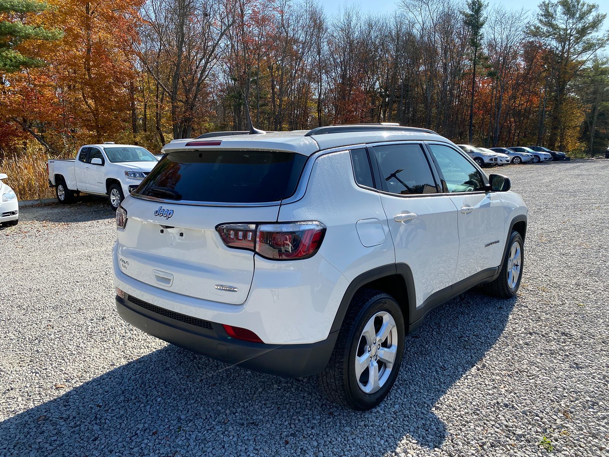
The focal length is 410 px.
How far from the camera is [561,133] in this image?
52344 mm

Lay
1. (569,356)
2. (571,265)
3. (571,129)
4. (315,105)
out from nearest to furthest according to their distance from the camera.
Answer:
1. (569,356)
2. (571,265)
3. (315,105)
4. (571,129)

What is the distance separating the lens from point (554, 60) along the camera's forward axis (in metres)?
48.8

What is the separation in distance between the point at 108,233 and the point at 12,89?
1357 centimetres

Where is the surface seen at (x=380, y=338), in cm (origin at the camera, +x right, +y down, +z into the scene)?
(52, 75, 278)

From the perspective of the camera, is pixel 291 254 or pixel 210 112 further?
pixel 210 112

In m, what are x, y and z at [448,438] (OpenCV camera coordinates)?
(0.89, 1.30, 2.51)

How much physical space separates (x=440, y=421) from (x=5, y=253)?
7665 mm

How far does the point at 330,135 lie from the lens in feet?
9.02

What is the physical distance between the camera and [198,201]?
253 cm

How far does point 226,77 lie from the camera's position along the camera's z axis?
116ft

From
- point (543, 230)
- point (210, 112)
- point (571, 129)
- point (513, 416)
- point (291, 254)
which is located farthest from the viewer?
point (571, 129)

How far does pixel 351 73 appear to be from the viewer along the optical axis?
3950 centimetres

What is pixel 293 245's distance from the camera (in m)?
2.22

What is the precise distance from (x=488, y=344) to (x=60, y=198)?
44.6ft

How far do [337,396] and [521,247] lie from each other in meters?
3.42

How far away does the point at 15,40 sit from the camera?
1844 centimetres

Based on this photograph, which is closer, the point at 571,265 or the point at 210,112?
the point at 571,265

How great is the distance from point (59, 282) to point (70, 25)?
712 inches

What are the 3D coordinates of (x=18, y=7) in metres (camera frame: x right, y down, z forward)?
(-11.77, -9.07, 16.73)

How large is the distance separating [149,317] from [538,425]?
2637 mm

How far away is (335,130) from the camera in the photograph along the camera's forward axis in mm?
2904
